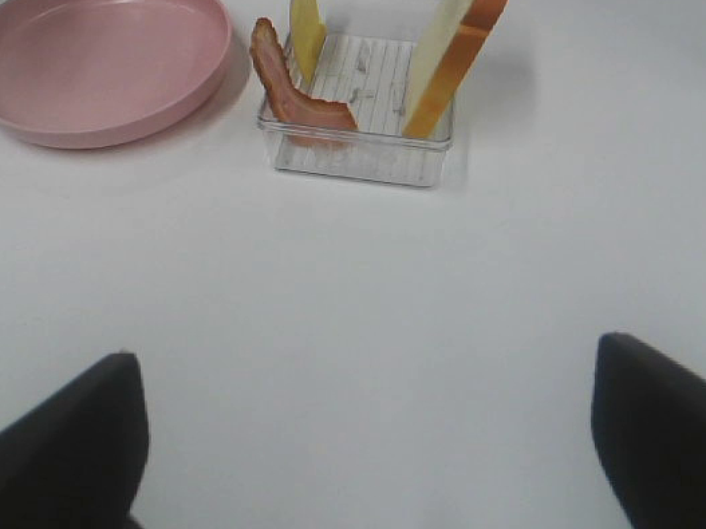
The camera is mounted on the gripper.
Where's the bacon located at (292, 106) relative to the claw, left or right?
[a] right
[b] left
b
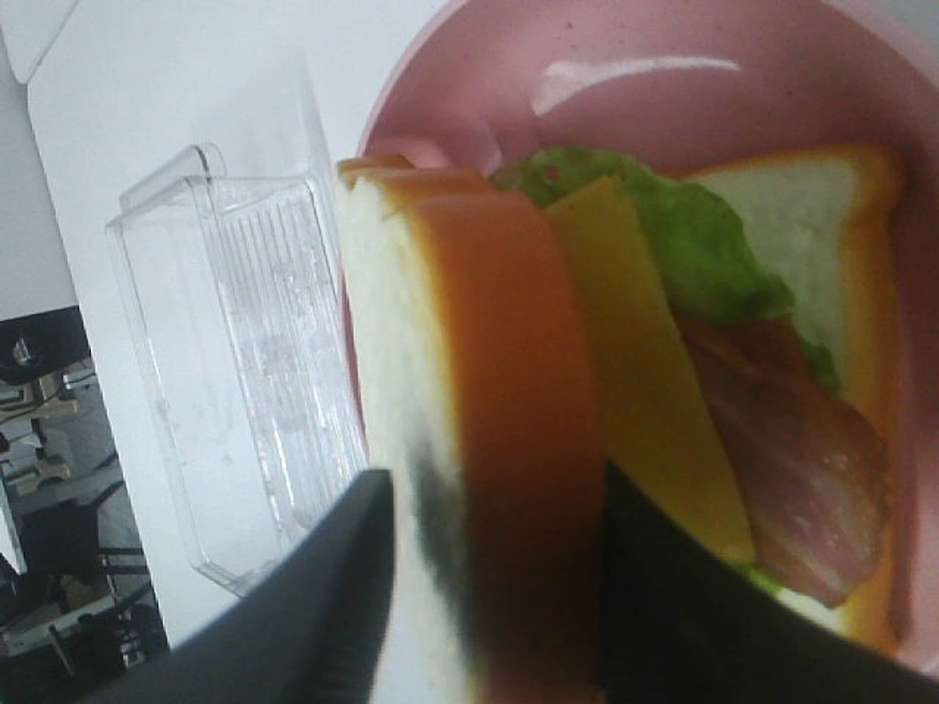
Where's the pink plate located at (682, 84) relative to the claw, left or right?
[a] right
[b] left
a
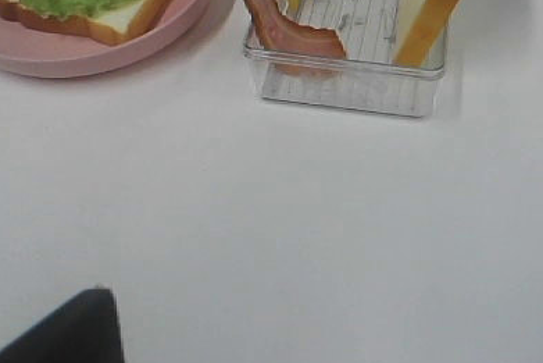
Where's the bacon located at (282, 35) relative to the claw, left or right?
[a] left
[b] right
a
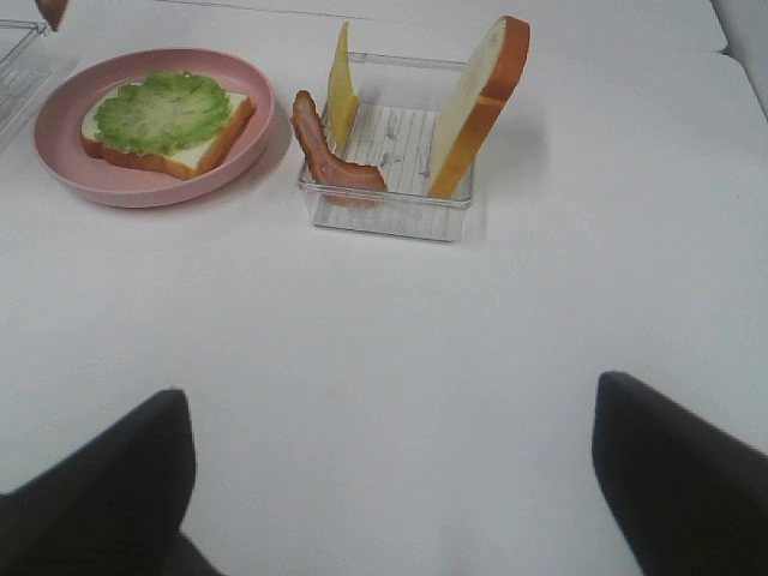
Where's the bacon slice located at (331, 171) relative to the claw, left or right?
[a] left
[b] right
a
